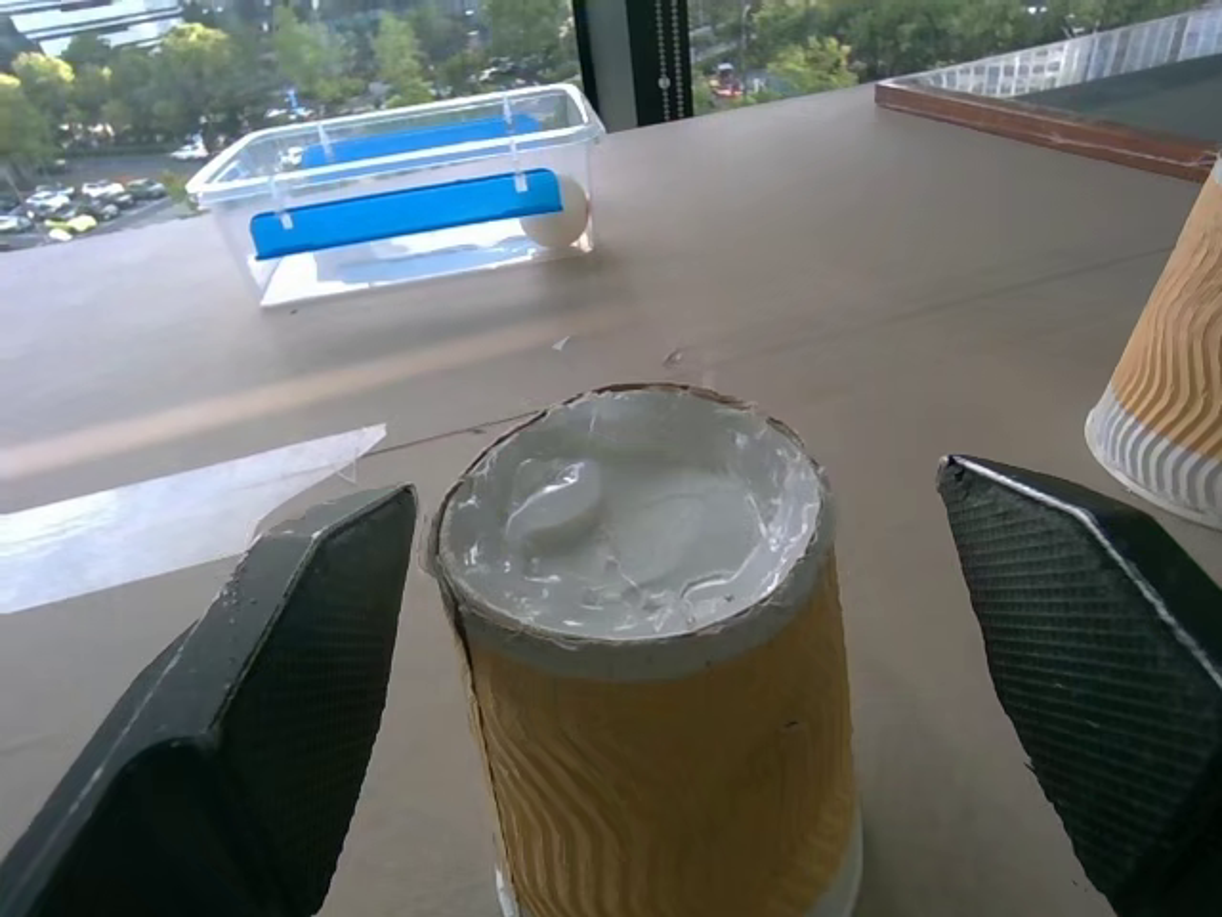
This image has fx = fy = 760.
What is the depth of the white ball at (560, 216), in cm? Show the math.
True size ≈ 3.6 cm
Edge pixels: (539, 243), (583, 190)
Size in the image = √((583 - 539)² + (243 - 190)²) = 69 px
Depth = focal length · true size / size in the image = 760 · 3.6 / 69 = 39.7 cm
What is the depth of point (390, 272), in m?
0.409
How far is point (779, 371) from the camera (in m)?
0.294
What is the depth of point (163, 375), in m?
0.368
